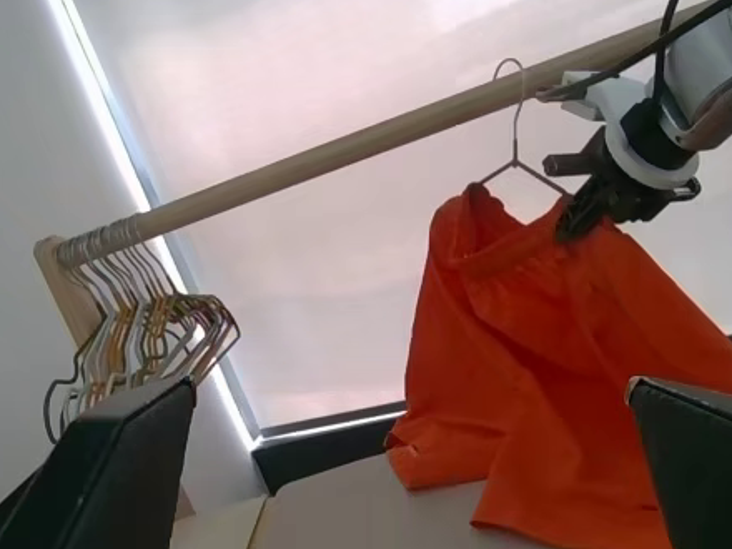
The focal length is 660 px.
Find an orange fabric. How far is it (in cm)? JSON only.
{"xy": [536, 330], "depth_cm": 59.7}
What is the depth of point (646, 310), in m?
0.490
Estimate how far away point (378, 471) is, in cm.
66.0
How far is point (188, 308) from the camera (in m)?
0.758
